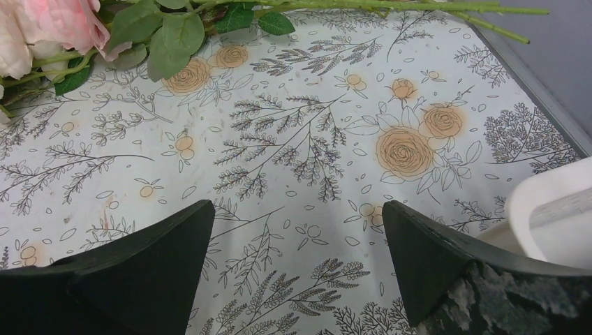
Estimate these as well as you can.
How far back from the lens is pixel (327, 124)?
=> approx. 222mm
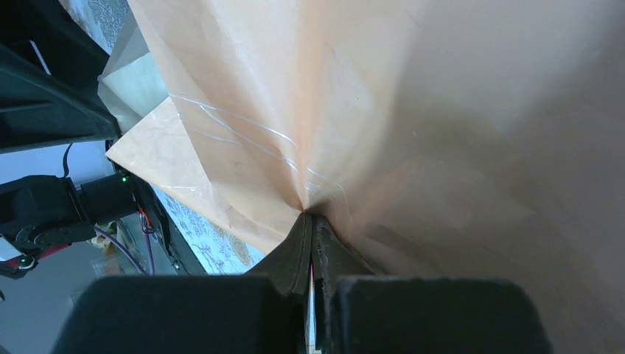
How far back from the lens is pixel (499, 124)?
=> approx. 83mm
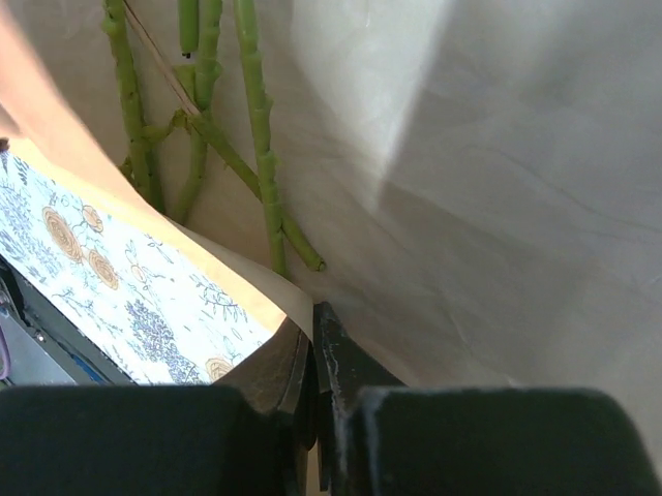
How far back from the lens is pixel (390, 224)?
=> approx. 122mm
